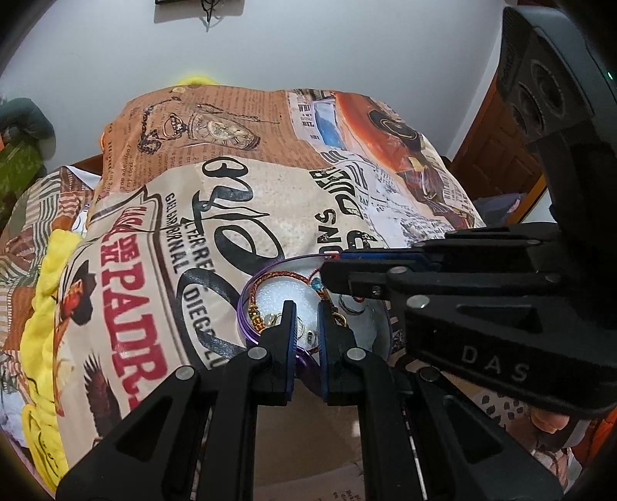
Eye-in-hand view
Input: Which would the camera see as farther away: point (110, 191) or point (282, 337)?
Output: point (110, 191)
Input: Judging from the image, how far is point (304, 217) from point (282, 337) in centimetres? Leave out the unit.
Output: 14.0
Input: I'd like to know which is nearer the camera: point (360, 322) or point (354, 282).
Output: point (354, 282)
